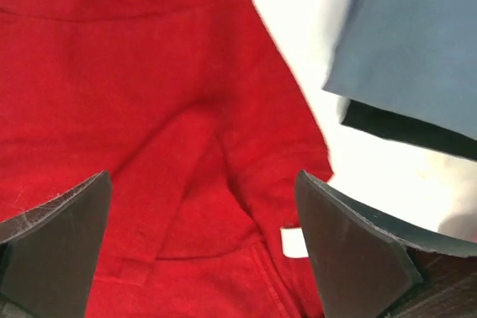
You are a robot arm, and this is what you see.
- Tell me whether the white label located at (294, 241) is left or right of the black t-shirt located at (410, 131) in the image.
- Left
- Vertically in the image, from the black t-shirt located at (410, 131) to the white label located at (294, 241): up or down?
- Down
